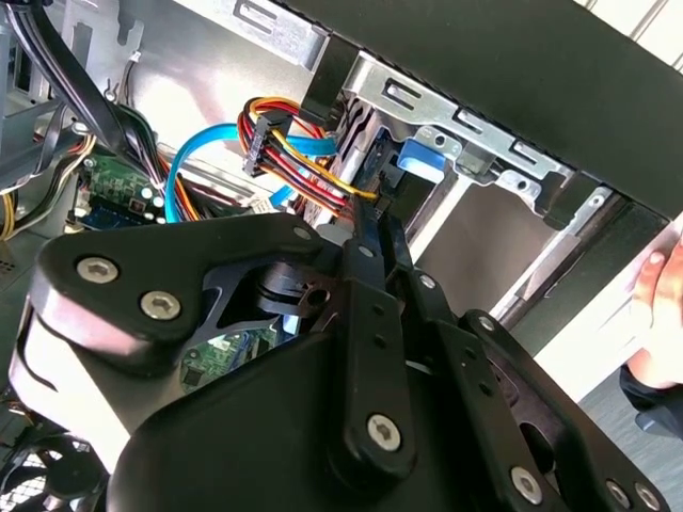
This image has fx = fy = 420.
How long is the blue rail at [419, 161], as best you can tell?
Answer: 1.7 centimeters
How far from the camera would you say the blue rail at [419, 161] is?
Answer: 14.5 centimeters
